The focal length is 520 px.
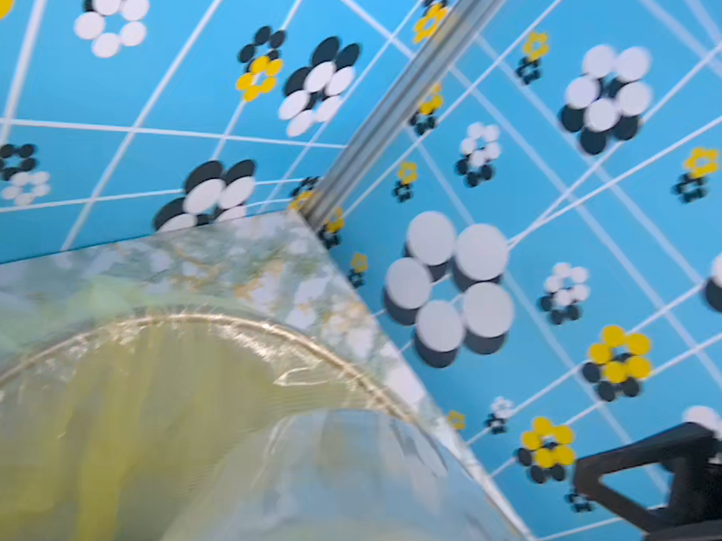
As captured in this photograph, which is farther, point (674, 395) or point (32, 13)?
point (674, 395)

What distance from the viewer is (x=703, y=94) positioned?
23.78 inches

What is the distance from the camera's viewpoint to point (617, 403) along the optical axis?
0.703 meters

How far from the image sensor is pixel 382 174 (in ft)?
2.712

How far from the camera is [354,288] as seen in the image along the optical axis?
0.893 metres

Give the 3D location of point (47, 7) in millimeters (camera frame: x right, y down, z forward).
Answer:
(-203, -159, 327)

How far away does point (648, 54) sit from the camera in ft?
2.045

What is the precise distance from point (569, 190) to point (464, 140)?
0.157 meters

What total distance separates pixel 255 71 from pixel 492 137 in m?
0.358

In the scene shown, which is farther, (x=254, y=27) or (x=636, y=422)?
(x=636, y=422)

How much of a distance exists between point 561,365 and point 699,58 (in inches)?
15.07

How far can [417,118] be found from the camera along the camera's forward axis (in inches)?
30.69

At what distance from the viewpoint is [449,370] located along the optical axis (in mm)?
825

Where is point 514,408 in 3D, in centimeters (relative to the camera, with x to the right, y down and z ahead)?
(22.8, 19.4, 78.0)

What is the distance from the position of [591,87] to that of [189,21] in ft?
1.601

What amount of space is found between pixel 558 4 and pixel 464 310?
39.9 cm

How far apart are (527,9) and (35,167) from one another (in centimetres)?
59.4

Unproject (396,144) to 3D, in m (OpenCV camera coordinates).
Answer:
(0.054, -0.182, 0.806)

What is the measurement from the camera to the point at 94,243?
55.6 centimetres

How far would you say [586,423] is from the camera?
28.68 inches

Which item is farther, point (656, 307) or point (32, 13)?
point (656, 307)

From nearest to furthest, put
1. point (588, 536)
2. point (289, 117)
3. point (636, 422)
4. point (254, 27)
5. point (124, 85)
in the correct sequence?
point (124, 85) → point (254, 27) → point (289, 117) → point (636, 422) → point (588, 536)

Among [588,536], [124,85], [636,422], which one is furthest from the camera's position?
[588,536]
